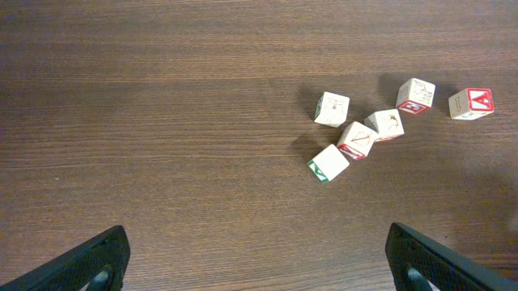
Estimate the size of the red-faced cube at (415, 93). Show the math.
Actual size ≈ 4.2 cm
Edges: (411, 113), (419, 79)
Size in pixels = √((419 − 411)² + (113 − 79)²) = 35 px
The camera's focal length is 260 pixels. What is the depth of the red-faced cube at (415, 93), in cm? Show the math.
Depth = focal length × actual size ÷ size in pixels = 260 × 4.2 ÷ 35 = 31.2 cm
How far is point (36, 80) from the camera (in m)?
0.332
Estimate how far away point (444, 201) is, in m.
0.316
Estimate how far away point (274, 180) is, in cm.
31.4
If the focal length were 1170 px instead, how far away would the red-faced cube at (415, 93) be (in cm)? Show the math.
Depth = focal length × actual size ÷ size in pixels = 1170 × 4.2 ÷ 35 = 140.4 cm
